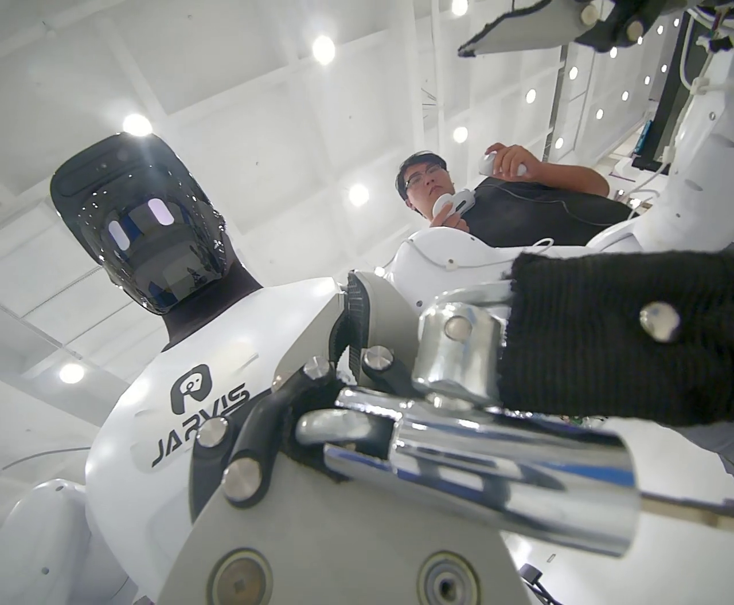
* **range to the spot at pixel x=82, y=34:** 2.13 m
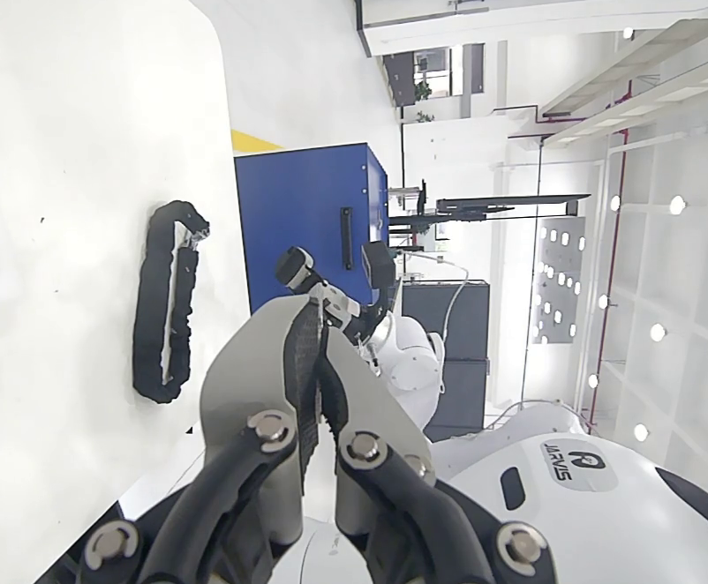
* **range to the spot at pixel x=470, y=16:** 5.09 m
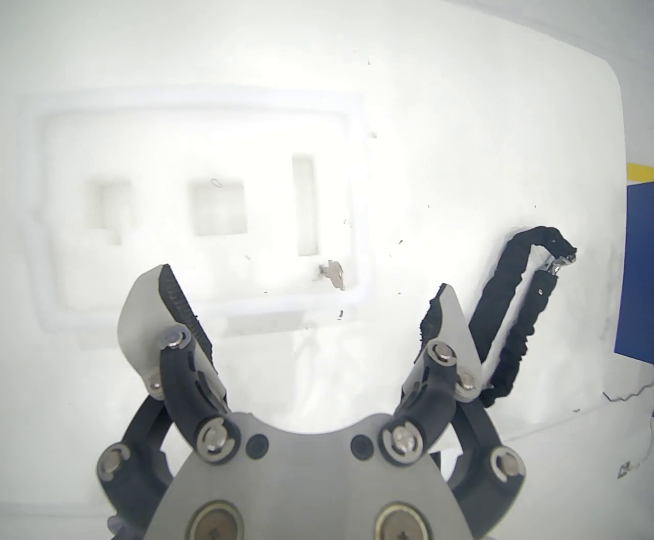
* **range to the foam tray at x=360, y=204:** 0.28 m
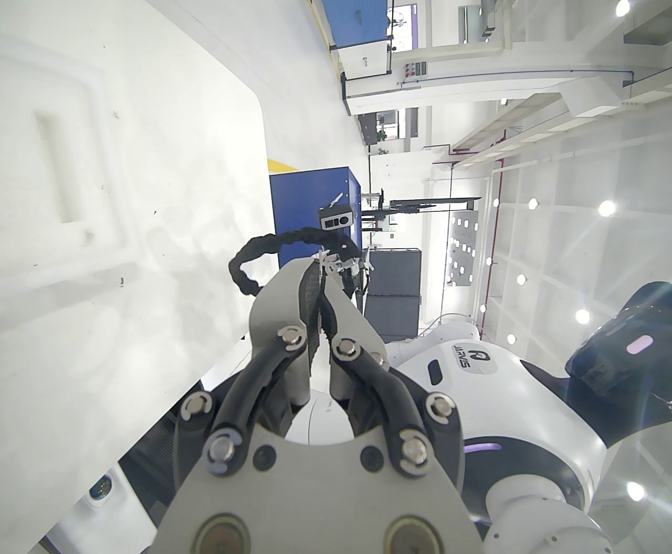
* **range to the spot at pixel x=548, y=266:** 4.76 m
